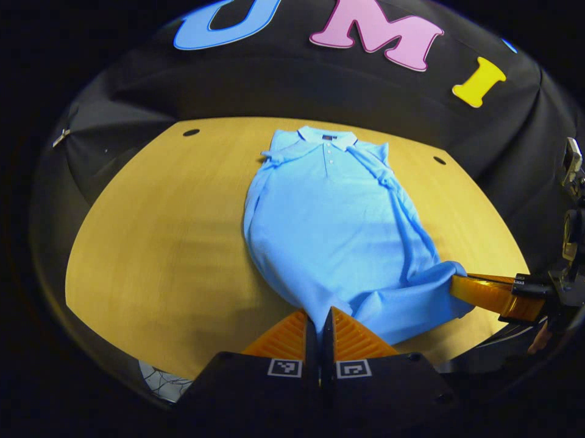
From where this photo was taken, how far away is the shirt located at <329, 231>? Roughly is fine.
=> 27 centimetres
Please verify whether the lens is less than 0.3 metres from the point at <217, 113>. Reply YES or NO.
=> NO
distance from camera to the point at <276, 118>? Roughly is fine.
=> 54 centimetres
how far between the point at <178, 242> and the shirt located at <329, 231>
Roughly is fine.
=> 22 centimetres
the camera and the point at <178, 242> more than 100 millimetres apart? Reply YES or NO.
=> YES
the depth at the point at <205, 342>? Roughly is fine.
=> 16 centimetres
